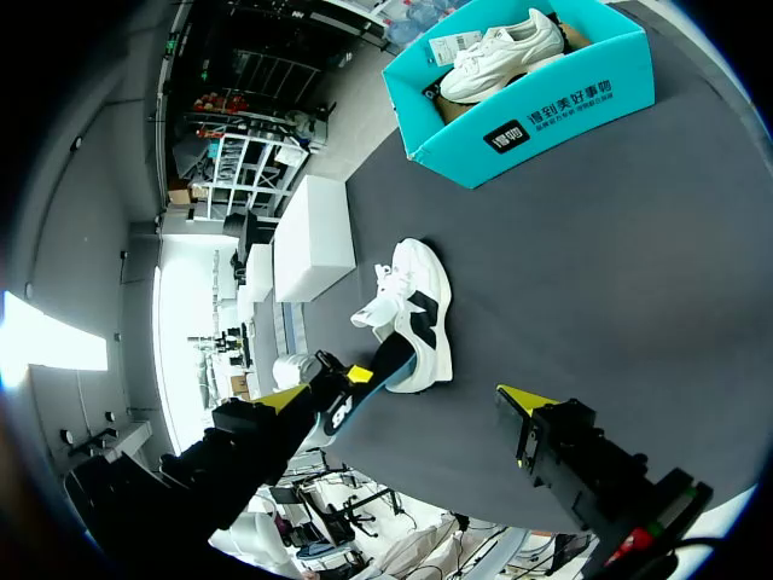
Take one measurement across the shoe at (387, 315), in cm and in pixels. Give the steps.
True size ≈ 16.3 cm
Edges: (353, 316), (444, 314)
Apparent size = sqrt((444 - 353)^2 + (316 - 314)^2) = 91 px
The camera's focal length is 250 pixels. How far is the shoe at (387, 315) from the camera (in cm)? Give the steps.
Distance from the camera = focal length * true size / apparent size = 250 * 16.3 / 91 = 44.8 cm
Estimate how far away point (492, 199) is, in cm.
39.1
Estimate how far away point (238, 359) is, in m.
3.482
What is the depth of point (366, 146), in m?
2.044
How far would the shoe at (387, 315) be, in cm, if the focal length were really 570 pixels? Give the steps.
Distance from the camera = focal length * true size / apparent size = 570 * 16.3 / 91 = 102.1 cm
